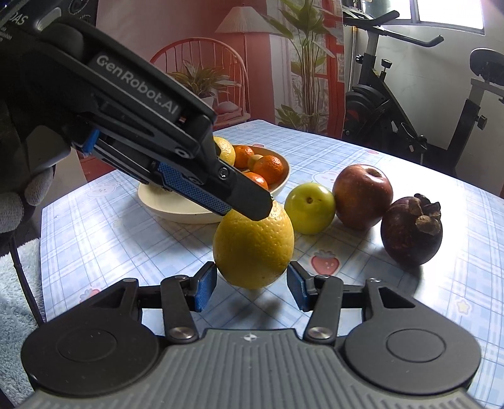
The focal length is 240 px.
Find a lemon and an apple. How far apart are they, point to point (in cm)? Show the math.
Lemon: at (252, 253), depth ≈ 12.4 cm
Apple: at (310, 206), depth ≈ 19.5 cm
Gap across the image ≈ 5.6 cm
Depth gap = 19.5 - 12.4 = 7.1 cm
Straight-line distance = √(gap across the image² + depth gap²) = √(5.6² + 7.1²) = 9.0 cm
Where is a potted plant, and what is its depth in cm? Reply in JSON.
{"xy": [209, 81], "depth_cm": 79.8}
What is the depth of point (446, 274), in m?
0.15
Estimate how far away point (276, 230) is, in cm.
12.9
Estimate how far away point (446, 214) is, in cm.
22.0
